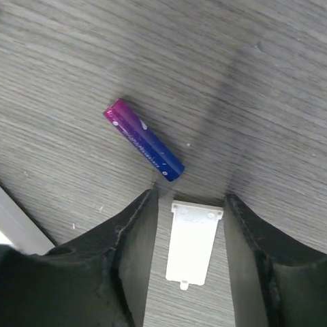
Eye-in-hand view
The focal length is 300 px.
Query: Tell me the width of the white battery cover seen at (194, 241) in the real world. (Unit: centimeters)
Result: 2.5 centimeters.
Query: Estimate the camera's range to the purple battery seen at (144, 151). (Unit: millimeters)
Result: 130 millimeters.
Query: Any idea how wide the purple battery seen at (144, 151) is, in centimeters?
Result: 1.0 centimeters.
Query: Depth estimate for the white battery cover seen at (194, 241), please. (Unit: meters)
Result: 0.166 meters.
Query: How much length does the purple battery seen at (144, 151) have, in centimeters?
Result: 4.2 centimeters.
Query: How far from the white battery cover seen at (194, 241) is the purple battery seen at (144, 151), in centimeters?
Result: 6.5 centimeters.
